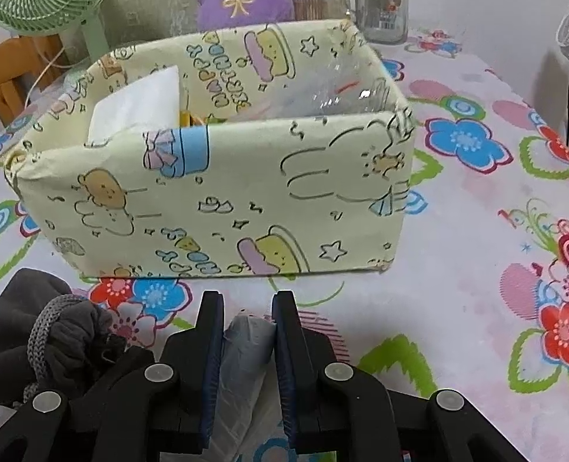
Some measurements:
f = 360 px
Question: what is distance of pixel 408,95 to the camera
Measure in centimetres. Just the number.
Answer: 34.2

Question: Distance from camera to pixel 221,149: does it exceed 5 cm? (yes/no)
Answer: Yes.

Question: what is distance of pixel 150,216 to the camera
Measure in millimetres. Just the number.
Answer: 159

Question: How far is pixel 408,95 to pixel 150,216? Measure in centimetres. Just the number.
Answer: 29.6

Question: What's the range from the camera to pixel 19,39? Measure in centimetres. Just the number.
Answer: 48.9

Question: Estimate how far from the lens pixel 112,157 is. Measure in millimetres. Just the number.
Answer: 134

